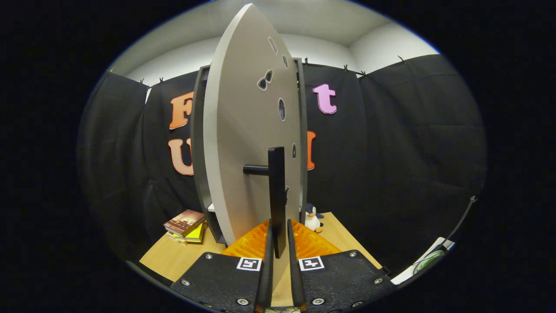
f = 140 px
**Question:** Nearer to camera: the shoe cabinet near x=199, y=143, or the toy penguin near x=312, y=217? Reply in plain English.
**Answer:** That's the shoe cabinet.

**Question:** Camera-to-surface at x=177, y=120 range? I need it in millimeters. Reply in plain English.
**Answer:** About 787 mm.

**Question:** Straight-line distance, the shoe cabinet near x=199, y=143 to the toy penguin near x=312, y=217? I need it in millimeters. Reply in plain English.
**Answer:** That's roughly 676 mm.

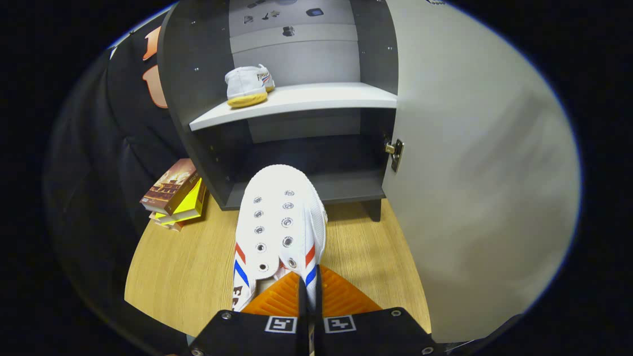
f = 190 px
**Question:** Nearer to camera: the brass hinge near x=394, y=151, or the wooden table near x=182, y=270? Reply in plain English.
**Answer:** That's the brass hinge.

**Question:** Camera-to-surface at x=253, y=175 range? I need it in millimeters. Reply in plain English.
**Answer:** About 431 mm.

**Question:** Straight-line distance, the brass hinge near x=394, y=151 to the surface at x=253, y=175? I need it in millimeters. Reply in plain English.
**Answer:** That's roughly 320 mm.

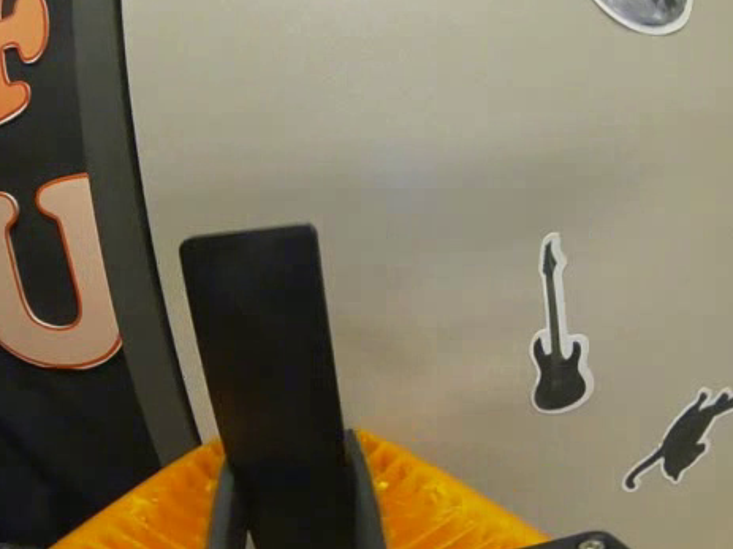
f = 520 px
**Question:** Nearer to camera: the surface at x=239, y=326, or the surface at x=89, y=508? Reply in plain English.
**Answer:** That's the surface at x=239, y=326.

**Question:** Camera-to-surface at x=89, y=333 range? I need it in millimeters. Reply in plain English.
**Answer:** About 599 mm.

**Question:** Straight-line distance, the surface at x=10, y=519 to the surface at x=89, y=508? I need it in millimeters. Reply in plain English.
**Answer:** That's roughly 183 mm.

